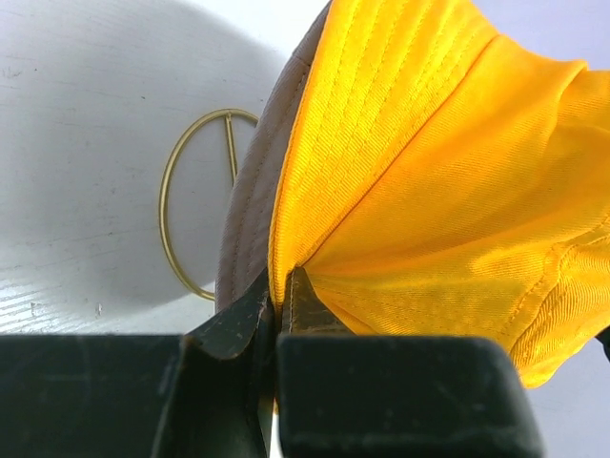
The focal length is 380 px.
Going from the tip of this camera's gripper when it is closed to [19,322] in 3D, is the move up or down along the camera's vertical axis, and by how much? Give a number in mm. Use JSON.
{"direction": "down", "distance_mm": 24}

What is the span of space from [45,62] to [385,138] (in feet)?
0.508

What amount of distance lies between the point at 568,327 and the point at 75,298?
22.9cm

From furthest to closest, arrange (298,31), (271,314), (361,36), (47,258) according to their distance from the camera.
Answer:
1. (298,31)
2. (47,258)
3. (361,36)
4. (271,314)

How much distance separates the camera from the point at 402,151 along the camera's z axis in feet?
0.472

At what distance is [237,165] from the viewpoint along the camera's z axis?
28.2cm

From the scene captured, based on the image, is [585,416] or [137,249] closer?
[137,249]

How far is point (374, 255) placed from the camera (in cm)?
15.1

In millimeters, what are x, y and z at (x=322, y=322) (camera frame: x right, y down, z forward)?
(6, 21, 88)

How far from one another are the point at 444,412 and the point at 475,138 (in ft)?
0.461

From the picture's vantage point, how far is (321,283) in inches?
5.90

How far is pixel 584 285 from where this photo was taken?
5.87 inches

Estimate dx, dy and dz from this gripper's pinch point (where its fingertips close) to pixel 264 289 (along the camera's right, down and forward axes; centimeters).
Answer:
(-0.5, 0.1, -3.5)

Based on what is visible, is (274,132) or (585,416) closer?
(274,132)

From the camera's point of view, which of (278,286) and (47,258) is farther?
(47,258)

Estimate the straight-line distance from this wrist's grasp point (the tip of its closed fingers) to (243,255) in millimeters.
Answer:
19

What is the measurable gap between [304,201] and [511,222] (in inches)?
3.60

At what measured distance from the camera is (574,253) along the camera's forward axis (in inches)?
5.87

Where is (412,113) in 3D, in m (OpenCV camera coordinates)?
(0.043, -0.045, 0.140)

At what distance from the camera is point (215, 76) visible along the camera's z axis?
254 mm

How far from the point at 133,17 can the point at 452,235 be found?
197 millimetres

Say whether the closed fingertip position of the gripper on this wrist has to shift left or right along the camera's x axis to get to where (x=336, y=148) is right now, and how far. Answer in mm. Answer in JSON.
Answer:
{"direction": "right", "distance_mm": 19}

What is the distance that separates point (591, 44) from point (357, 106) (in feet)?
2.238

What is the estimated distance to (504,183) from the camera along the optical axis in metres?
0.154

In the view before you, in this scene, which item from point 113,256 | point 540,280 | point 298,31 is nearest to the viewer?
point 540,280

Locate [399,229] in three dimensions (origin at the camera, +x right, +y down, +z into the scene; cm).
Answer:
(4.1, -0.1, 15.1)

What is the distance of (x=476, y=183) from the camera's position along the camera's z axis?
0.497 feet
